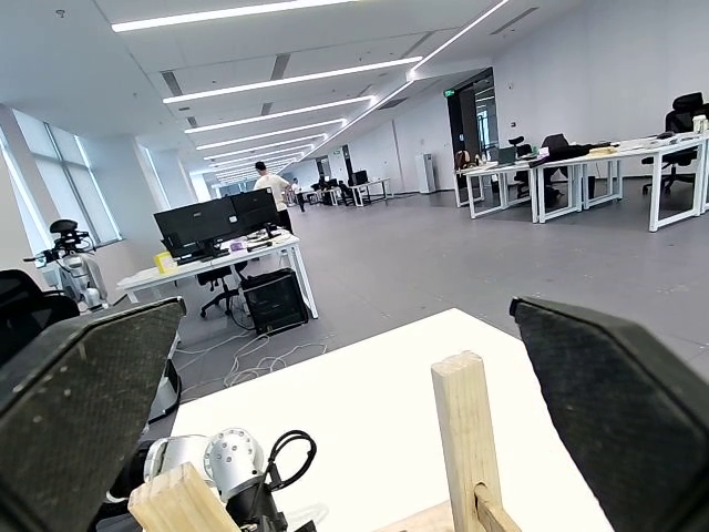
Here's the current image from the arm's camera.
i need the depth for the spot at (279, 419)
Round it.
62 cm.
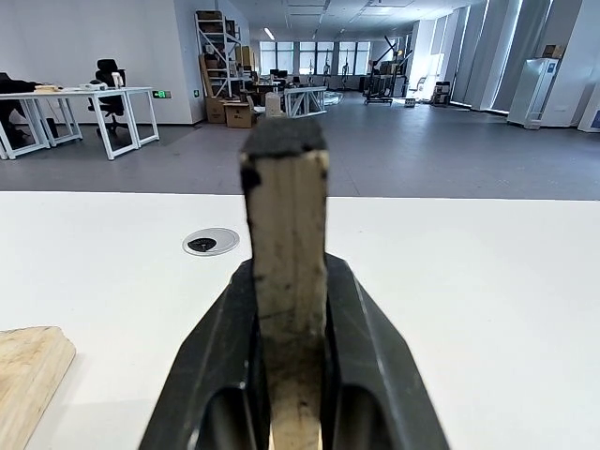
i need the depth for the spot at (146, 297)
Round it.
23 cm.
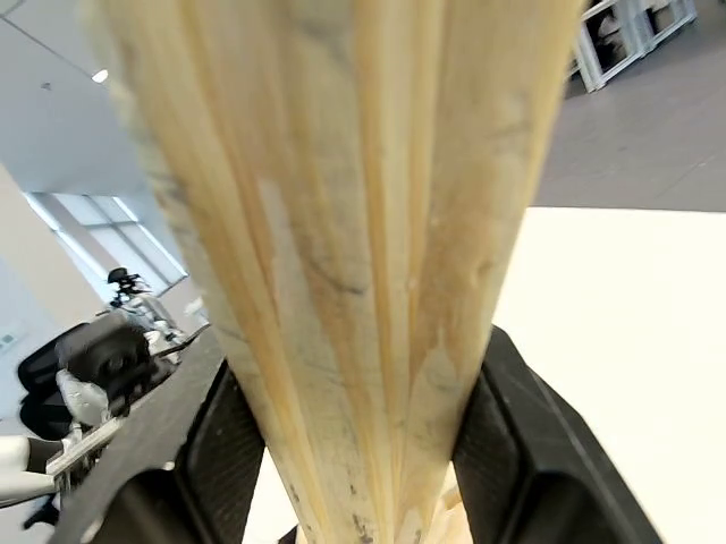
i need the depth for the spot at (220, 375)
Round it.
7 cm.
